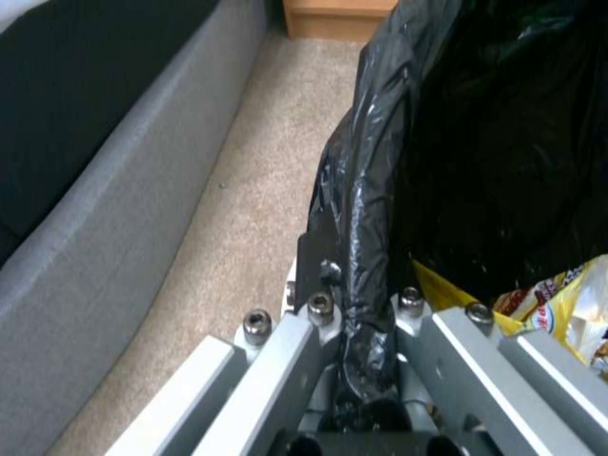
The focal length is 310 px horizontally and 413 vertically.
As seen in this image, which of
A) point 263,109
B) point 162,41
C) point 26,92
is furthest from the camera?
point 263,109

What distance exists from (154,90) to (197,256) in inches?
8.41

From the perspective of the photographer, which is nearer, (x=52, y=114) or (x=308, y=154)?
(x=52, y=114)

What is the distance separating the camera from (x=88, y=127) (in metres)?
0.403

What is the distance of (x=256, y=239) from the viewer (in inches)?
21.27

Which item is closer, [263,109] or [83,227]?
[83,227]

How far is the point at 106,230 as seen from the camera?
1.343 feet

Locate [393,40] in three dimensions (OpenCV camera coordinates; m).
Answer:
(0.031, -0.050, 0.108)

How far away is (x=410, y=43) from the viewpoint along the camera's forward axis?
10.8 centimetres

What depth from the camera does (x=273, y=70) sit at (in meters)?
0.800

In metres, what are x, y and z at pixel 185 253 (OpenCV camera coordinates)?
(-0.214, 0.033, 0.554)

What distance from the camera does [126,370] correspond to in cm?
46.3

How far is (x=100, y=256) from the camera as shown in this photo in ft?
1.333

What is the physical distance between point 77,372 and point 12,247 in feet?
0.494

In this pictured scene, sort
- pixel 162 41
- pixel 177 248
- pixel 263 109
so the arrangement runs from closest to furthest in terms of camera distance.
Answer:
1. pixel 162 41
2. pixel 177 248
3. pixel 263 109

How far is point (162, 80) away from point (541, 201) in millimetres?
512

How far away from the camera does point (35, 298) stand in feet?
1.135

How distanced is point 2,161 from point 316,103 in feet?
1.739

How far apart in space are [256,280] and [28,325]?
28.4cm

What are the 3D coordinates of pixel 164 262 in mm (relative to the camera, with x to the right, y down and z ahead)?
(-240, 43, 526)

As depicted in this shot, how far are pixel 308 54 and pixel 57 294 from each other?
0.669 meters

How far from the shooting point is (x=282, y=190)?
0.587 m

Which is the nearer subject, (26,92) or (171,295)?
(26,92)
